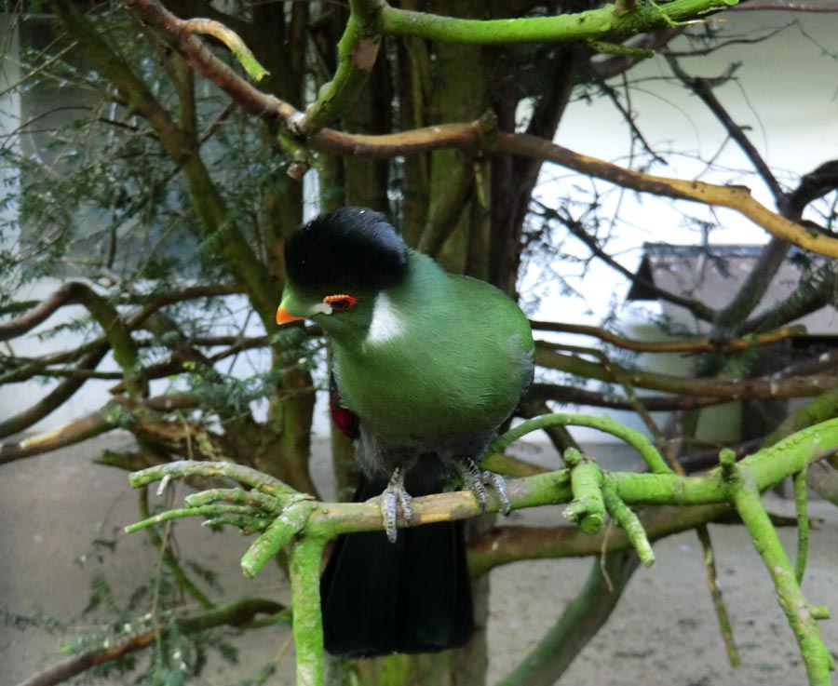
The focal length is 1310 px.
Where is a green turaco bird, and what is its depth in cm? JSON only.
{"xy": [403, 416], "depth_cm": 82.6}
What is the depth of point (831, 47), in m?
1.198
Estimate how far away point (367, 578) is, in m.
0.955
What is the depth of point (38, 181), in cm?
110.3
